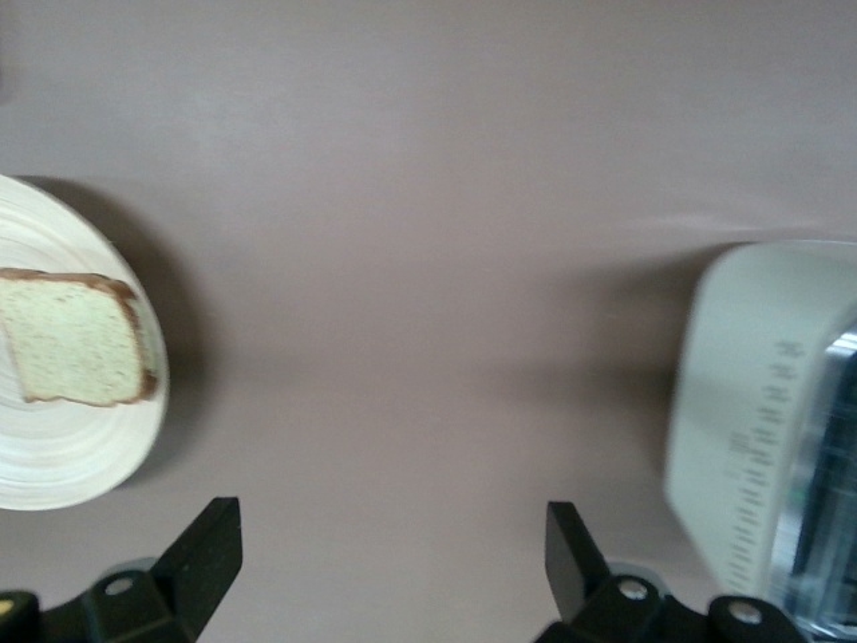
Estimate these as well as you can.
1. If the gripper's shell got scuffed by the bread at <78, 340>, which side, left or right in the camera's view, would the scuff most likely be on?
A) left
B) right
A
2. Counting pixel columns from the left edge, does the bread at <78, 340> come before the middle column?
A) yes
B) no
A
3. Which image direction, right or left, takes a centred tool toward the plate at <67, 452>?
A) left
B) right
A
